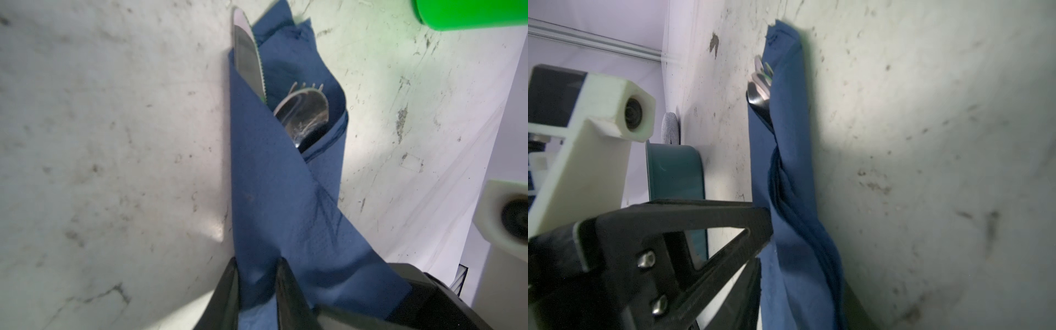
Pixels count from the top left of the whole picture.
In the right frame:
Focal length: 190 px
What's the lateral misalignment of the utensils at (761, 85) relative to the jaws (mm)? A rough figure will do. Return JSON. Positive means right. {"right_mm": -14}
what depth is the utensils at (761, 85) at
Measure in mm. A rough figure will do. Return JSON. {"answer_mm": 104}
